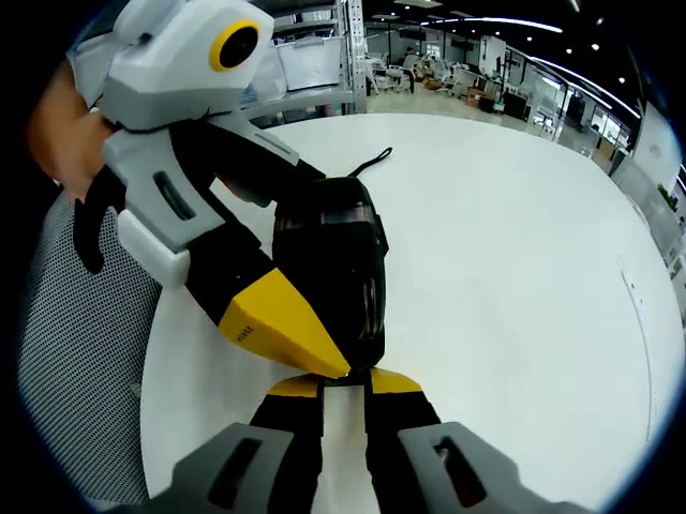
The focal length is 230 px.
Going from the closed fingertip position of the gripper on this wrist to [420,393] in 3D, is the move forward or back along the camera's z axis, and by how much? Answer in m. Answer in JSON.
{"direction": "back", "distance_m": 0.049}

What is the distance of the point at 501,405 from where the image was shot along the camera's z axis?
0.323 ft

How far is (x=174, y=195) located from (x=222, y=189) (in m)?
0.239

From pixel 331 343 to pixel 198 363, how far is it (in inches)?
4.87

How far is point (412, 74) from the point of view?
2.979 metres

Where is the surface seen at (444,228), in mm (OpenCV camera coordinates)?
(87, -32, 187)

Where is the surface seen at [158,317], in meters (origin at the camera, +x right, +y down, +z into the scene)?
(-0.173, 0.049, 0.152)

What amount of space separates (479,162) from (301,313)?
32.4cm

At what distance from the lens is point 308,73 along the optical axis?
768mm

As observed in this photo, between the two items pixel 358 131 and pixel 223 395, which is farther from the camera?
pixel 358 131

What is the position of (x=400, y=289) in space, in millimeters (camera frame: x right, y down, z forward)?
(38, 18, 156)

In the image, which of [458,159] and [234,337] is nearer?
[234,337]

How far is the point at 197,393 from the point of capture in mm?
115

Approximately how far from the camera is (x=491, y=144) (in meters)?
0.306

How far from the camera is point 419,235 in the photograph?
18.4 centimetres

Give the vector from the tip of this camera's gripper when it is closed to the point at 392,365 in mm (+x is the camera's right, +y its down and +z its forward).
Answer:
(24, 0, 0)

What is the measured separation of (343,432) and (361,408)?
0.018 metres

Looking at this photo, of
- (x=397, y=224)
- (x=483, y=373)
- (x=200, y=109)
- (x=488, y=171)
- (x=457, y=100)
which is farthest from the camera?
(x=457, y=100)

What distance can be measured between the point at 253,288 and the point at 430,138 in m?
0.356

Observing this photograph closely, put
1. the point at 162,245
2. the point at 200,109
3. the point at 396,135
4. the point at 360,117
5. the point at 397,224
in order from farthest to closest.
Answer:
1. the point at 360,117
2. the point at 396,135
3. the point at 397,224
4. the point at 200,109
5. the point at 162,245

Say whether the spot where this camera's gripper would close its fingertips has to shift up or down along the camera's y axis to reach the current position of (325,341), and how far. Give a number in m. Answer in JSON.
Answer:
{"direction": "up", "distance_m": 0.035}

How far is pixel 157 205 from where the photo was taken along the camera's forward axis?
0.053 m

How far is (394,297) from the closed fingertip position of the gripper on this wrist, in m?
0.056

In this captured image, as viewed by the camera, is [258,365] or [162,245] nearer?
[162,245]

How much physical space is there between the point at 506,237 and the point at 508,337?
10.2 cm

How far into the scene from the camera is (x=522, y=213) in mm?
196

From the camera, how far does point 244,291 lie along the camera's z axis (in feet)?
0.209
